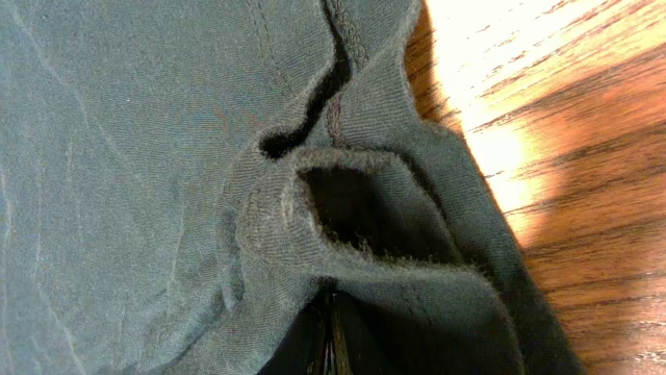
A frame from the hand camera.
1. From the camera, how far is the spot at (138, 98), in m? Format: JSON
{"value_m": 0.118}
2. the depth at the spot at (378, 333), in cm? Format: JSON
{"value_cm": 9.0}
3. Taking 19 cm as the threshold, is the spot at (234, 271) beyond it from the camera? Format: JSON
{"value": false}
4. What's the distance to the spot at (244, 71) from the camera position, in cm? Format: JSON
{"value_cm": 9.6}
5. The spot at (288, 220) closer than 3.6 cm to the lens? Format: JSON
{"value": false}
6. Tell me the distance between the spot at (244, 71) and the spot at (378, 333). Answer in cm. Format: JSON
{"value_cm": 8.1}
